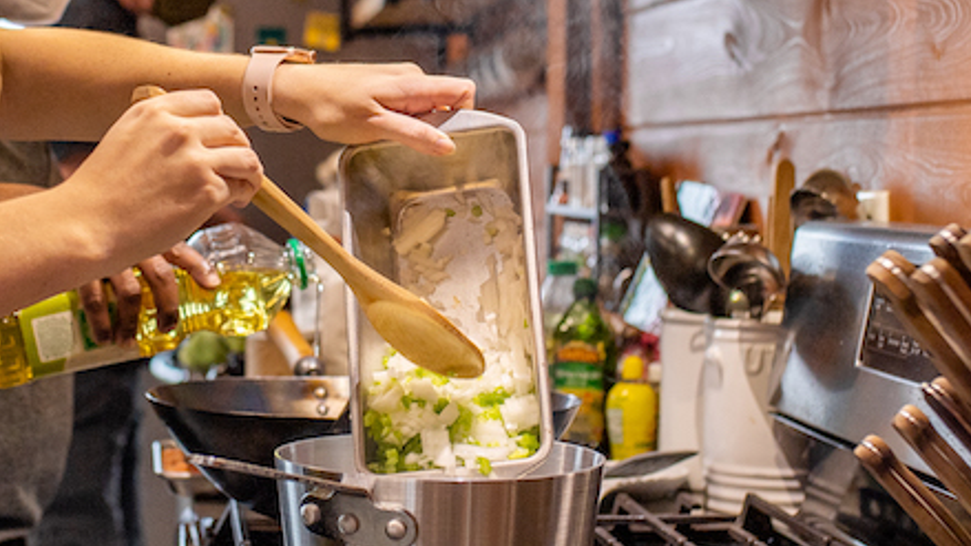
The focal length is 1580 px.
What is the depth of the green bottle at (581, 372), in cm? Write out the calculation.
Endpoints: (590, 278), (572, 439)
True size ≈ 23.4 cm
Size in the image = √((590 − 572)² + (439 − 278)²) = 162 px
Distance from the camera = focal length × true size / size in the image = 1580 × 23.4 / 162 = 228.2 cm
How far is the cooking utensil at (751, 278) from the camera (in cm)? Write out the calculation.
Endpoints: (739, 232), (739, 319)
True size ≈ 10.5 cm
Size in the image = 319 − 232 = 87 px
Distance from the camera = focal length × true size / size in the image = 1580 × 10.5 / 87 = 190.7 cm
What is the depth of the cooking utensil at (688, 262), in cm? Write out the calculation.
Endpoints: (679, 215), (679, 308)
True size ≈ 11.9 cm
Size in the image = 308 − 215 = 93 px
Distance from the camera = focal length × true size / size in the image = 1580 × 11.9 / 93 = 202.2 cm
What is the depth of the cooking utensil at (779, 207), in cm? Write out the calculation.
Endpoints: (787, 159), (781, 269)
True size ≈ 14.8 cm
Size in the image = √((787 − 781)² + (269 − 159)²) = 110 px
Distance from the camera = focal length × true size / size in the image = 1580 × 14.8 / 110 = 212.6 cm
